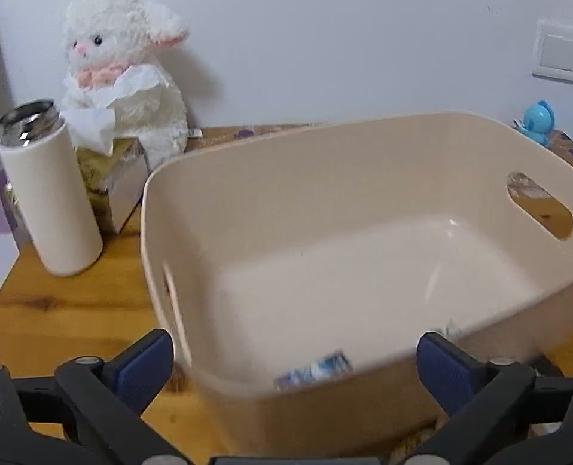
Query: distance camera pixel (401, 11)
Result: 52.3 centimetres
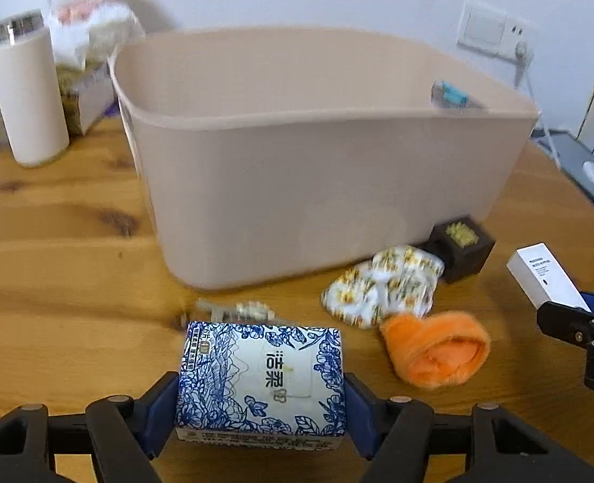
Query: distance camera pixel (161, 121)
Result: 15.7 centimetres
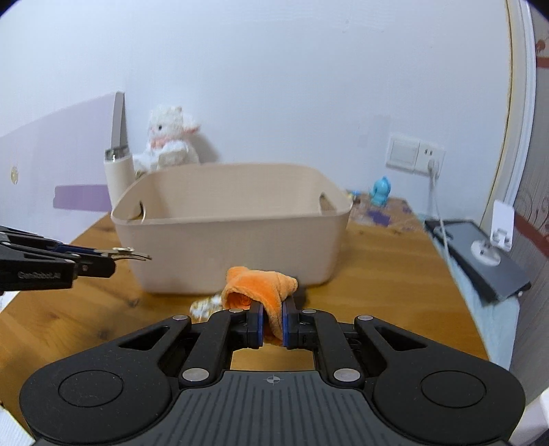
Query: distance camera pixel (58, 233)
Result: 78.7 centimetres
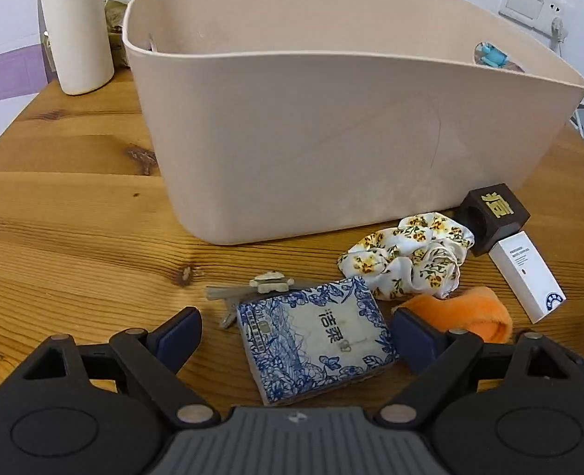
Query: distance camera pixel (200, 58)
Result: 9.5 centimetres
